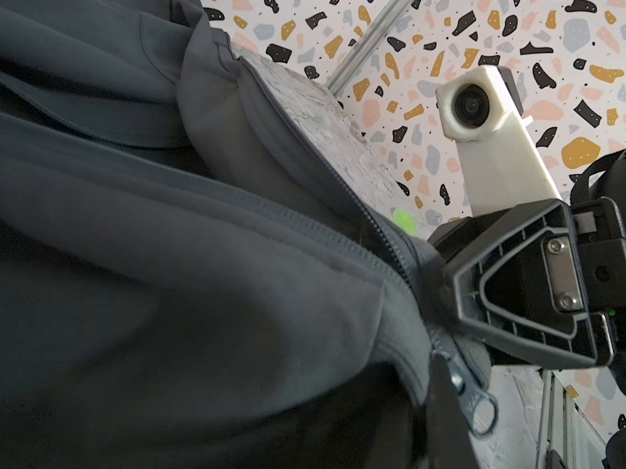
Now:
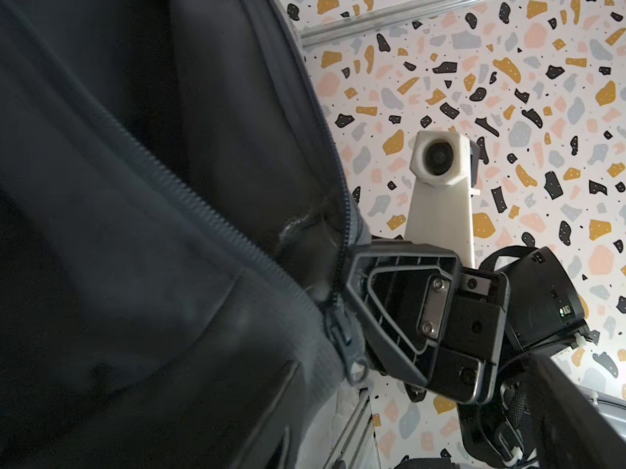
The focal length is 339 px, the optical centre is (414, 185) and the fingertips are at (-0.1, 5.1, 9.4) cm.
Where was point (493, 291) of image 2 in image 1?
[601, 221]
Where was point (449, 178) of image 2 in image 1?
[494, 123]
